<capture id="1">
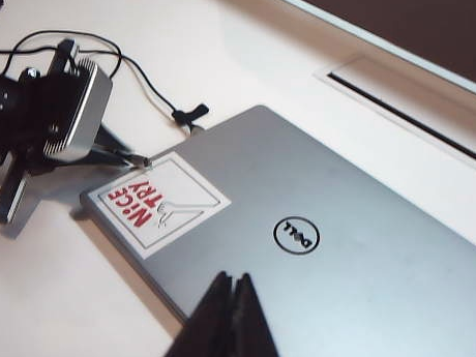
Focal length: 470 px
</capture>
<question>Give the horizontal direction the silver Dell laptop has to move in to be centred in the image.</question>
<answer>left</answer>
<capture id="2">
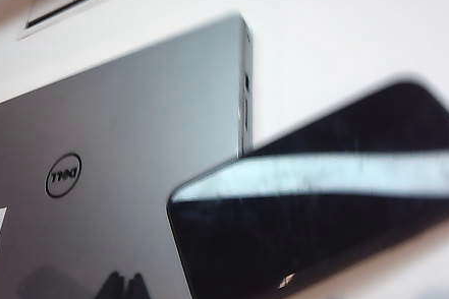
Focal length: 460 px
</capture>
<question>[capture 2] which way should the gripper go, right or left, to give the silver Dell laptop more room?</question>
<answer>right</answer>
